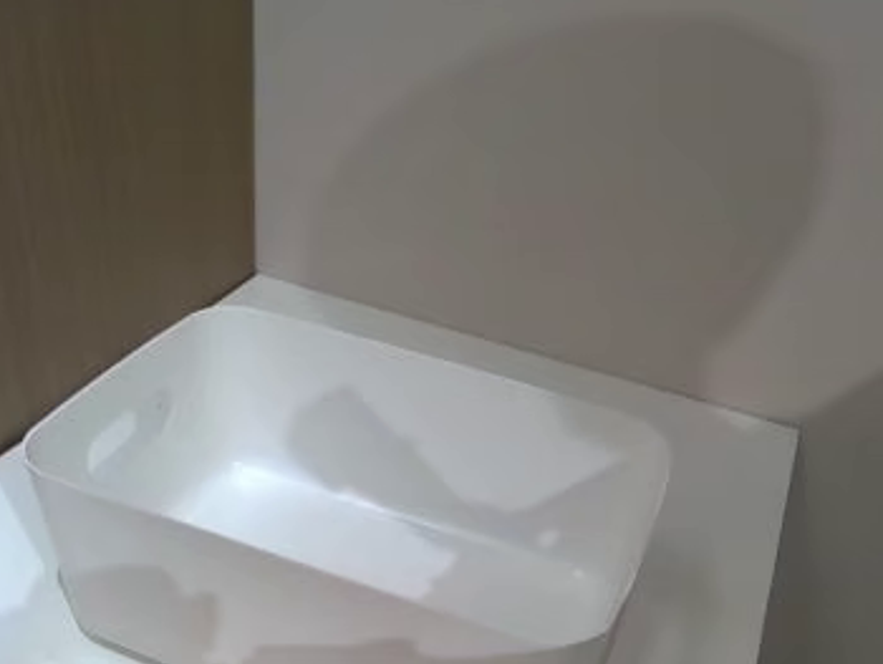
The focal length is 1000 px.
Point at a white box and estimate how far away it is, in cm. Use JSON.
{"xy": [351, 531], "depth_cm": 63.5}
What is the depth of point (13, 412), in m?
0.653
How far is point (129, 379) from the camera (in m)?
0.549
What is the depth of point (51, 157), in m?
0.612
